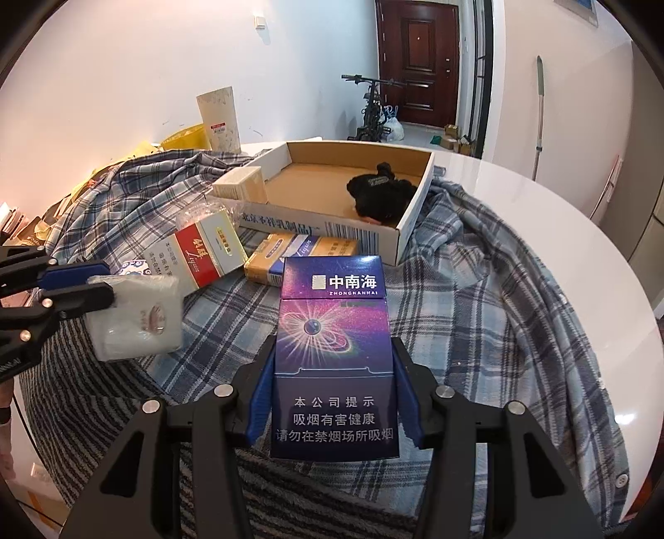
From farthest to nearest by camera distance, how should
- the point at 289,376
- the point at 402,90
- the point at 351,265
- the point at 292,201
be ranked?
the point at 402,90 > the point at 292,201 > the point at 351,265 > the point at 289,376

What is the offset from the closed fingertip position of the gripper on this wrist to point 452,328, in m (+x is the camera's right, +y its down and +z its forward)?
(0.086, 0.000, 0.036)

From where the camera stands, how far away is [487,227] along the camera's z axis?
0.21 metres

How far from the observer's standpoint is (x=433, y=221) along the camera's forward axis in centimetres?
23.4

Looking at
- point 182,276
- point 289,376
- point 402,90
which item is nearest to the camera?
point 289,376

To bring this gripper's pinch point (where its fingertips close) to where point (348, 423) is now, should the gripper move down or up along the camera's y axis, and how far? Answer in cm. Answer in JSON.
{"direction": "down", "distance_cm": 1.9}

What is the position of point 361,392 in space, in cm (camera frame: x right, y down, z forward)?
(1.2, 4.5, 9.2)

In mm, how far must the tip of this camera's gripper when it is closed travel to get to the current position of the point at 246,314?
97

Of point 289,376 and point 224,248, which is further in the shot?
point 224,248

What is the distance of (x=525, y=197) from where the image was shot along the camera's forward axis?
0.32 m

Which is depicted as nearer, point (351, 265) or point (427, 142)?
point (351, 265)

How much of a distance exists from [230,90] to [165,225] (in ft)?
1.11

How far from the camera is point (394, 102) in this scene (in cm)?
319.2

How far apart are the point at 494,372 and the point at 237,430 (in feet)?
0.54

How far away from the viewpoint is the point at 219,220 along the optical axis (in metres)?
0.21

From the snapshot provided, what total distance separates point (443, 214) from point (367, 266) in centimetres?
16.3

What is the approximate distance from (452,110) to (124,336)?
426.4cm

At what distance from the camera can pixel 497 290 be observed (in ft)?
0.62

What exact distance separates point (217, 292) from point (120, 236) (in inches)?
10.26

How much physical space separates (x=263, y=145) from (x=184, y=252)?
17.74 inches

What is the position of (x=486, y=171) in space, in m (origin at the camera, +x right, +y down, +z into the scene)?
(0.294, -0.201, 0.389)

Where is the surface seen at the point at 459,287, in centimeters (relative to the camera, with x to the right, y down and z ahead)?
(10.4, 0.8, 18.8)

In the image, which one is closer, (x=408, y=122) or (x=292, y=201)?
(x=292, y=201)

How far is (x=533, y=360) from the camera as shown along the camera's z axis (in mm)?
136

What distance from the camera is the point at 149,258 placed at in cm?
18.2

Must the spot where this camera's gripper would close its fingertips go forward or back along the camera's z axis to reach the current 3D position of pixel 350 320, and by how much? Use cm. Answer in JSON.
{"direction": "back", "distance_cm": 2.0}

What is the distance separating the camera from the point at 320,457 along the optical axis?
0.258ft
